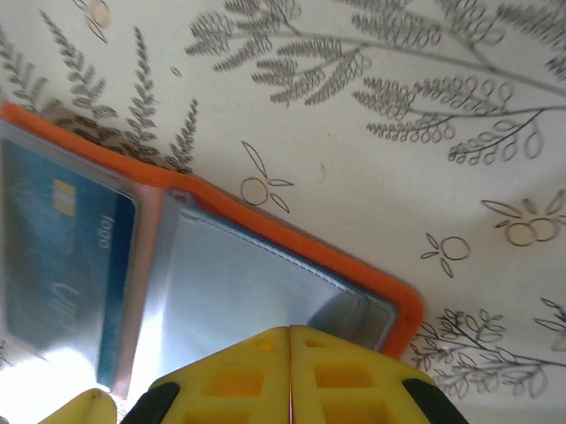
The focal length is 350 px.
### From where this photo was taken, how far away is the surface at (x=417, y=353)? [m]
0.087 metres from the camera.

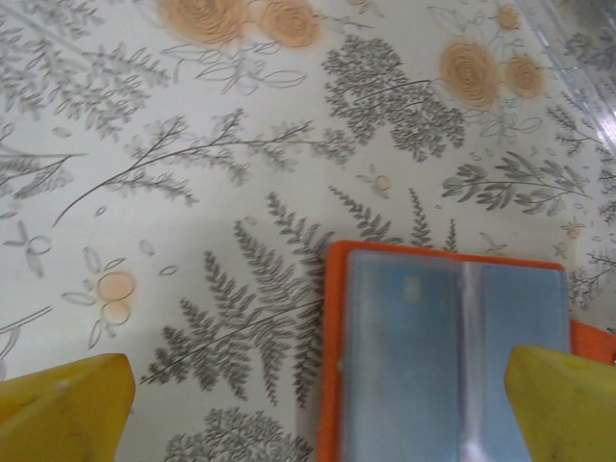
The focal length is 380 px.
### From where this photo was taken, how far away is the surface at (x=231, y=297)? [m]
0.155 metres from the camera.

